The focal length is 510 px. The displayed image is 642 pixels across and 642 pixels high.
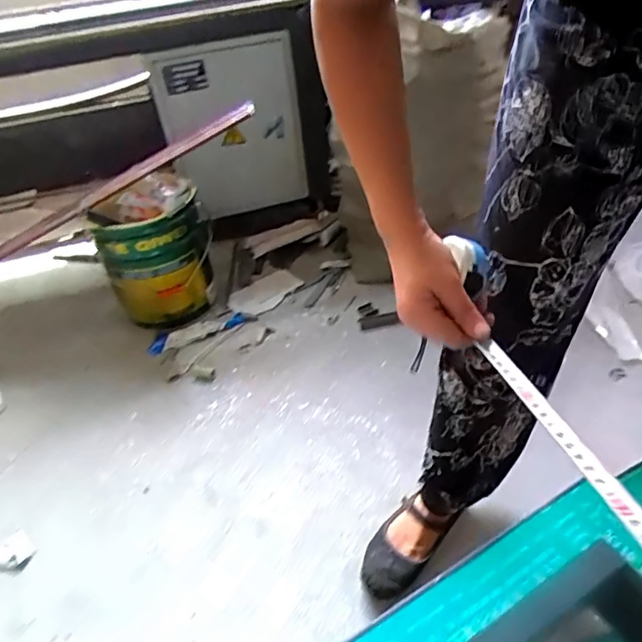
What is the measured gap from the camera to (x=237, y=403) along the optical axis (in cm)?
119.7

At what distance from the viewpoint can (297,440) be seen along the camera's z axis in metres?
1.089

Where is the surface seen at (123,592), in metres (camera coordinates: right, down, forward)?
(-0.342, 0.470, 0.879)

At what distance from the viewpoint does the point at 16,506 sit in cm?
103.3

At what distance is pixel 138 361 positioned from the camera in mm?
1337

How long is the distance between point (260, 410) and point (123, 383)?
0.375 meters

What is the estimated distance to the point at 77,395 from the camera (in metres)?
1.258

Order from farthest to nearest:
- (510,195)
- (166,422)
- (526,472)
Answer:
(166,422), (526,472), (510,195)

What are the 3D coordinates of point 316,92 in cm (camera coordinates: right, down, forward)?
(-1.4, -68.4, 152.0)

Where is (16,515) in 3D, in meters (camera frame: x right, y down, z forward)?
(-0.612, 0.390, 1.021)

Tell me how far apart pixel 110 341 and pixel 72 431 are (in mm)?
309

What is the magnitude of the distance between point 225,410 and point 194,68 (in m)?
0.920

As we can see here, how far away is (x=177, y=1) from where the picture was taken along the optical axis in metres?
1.452

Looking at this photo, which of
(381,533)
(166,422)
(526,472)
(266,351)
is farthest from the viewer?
(266,351)

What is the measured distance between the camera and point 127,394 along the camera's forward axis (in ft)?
4.115

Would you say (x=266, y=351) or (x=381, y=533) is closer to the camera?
(x=381, y=533)

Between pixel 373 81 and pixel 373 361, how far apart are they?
0.877 m

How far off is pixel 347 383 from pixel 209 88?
889mm

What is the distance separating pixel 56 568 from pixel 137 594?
0.579 ft

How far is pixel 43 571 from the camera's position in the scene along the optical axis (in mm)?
928

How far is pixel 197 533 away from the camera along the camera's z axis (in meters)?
0.962

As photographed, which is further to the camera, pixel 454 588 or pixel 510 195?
pixel 510 195

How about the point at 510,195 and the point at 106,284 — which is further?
the point at 106,284
